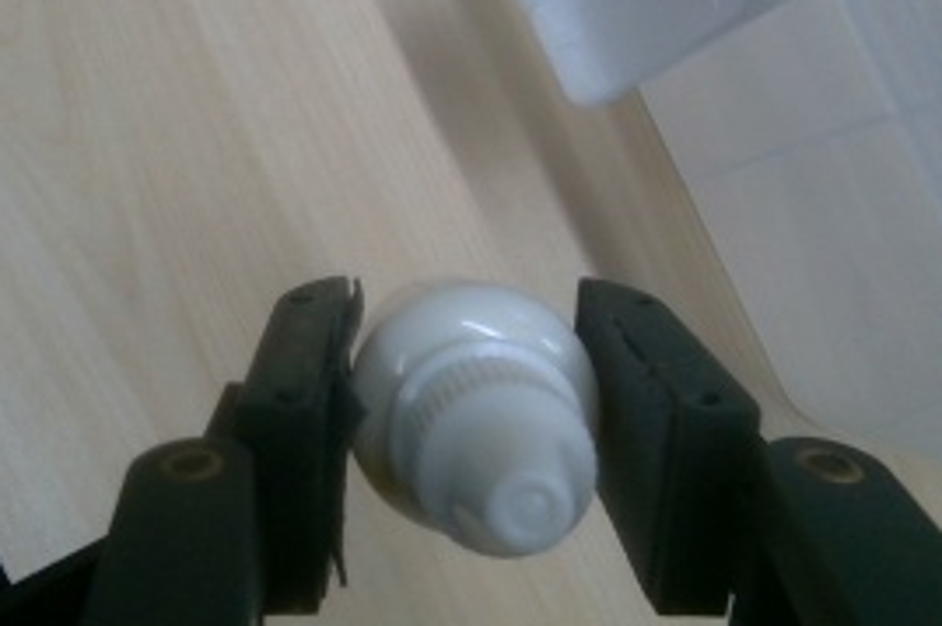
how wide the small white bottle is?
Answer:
The small white bottle: about 1.0 inches.
